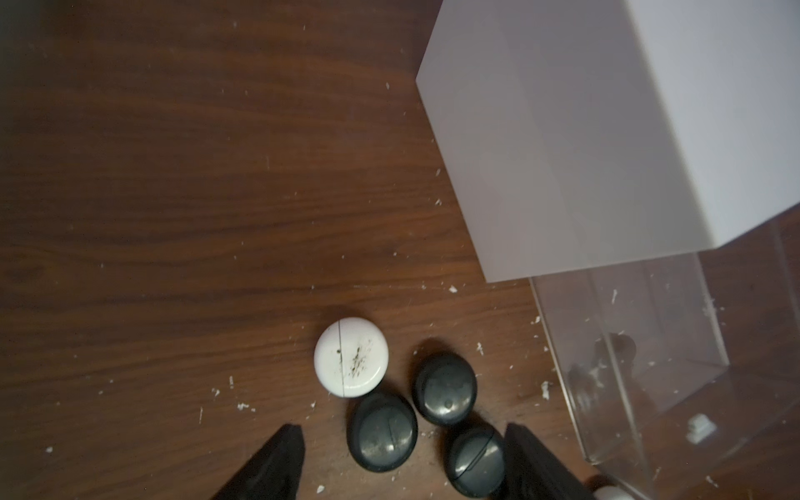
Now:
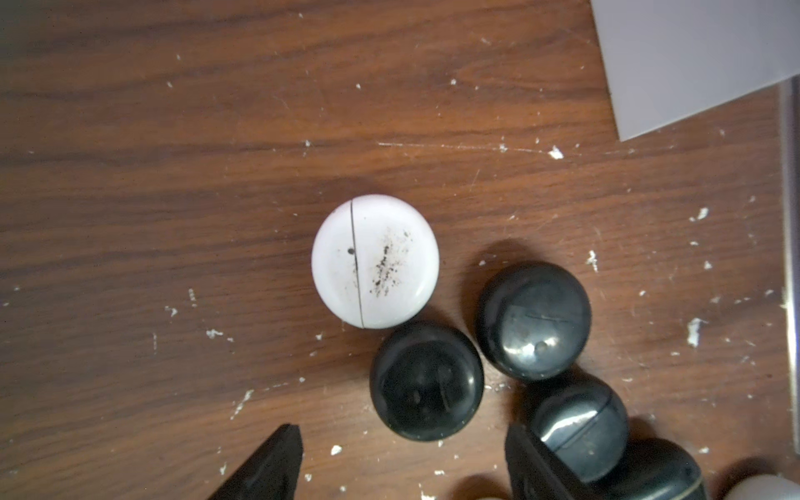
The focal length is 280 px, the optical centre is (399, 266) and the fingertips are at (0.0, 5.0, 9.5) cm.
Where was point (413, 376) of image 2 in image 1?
[374, 428]
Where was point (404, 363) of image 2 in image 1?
[368, 419]
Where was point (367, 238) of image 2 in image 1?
[347, 343]
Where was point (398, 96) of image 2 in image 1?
[364, 261]
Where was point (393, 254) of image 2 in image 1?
[362, 352]
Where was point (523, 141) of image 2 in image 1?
[434, 283]
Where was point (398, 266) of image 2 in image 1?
[365, 359]
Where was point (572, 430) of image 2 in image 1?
[473, 457]
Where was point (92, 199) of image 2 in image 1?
[176, 322]
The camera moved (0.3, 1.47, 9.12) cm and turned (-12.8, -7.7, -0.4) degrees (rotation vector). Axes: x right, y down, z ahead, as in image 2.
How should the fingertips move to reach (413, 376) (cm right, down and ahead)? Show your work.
Same point in image 1: (374, 428)
Lens distortion: small, but non-square pixels can throw off triangulation
Estimated depth ≈ 10.9 cm
Right of the camera ≈ 0.5 cm
Down from the camera ≈ 4.0 cm
Offset = (right, down, depth) - fingertips = (0.5, 4.0, 10.9) - (0.0, 5.0, 9.5) = (0.5, -1.0, 1.4) cm
If I closed now, would that point be between the fingertips? no
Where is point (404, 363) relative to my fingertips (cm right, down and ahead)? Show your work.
Same point in image 1: (368, 419)
Lens distortion: small, but non-square pixels can throw off triangulation
Estimated depth ≈ 11.0 cm
Right of the camera ≈ 0.2 cm
Down from the camera ≈ 3.6 cm
Offset = (right, down, depth) - fingertips = (0.2, 3.6, 11.0) - (0.0, 5.0, 9.5) = (0.2, -1.4, 1.5) cm
If I closed now, would that point be between the fingertips? no
